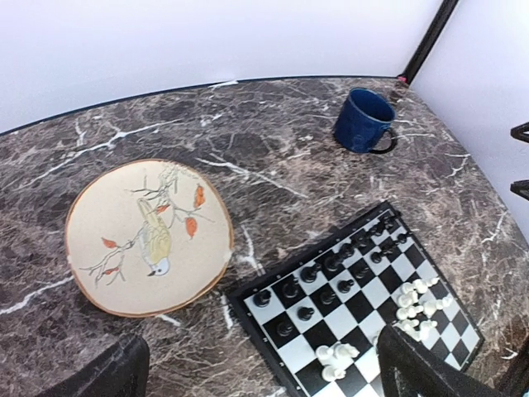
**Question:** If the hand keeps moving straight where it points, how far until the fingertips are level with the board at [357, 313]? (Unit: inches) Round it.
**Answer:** approx. 6 inches

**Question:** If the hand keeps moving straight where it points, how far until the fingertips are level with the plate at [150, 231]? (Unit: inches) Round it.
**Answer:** approx. 8 inches

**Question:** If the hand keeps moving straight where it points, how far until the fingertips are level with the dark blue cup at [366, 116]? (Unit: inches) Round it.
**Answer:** approx. 14 inches

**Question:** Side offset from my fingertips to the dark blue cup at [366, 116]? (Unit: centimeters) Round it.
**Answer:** right: 16 centimeters

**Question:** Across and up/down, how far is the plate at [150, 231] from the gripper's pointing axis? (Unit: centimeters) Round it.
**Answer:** left: 13 centimeters; down: 8 centimeters

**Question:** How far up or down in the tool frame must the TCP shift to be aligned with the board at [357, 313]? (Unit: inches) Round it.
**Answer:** down: 6 inches

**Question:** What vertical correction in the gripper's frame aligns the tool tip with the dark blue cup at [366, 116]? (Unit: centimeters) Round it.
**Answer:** up: 4 centimeters

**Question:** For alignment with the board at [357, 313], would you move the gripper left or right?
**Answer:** right

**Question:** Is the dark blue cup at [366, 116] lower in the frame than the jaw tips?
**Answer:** no

